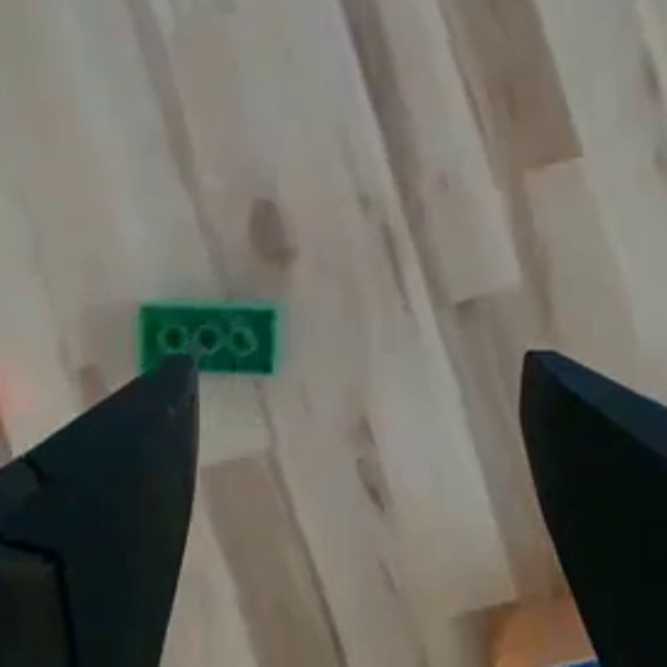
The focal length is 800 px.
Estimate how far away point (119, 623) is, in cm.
7.3
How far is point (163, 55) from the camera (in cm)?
39.0
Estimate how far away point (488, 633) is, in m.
0.38
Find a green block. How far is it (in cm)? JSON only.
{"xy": [225, 333], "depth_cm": 36.6}
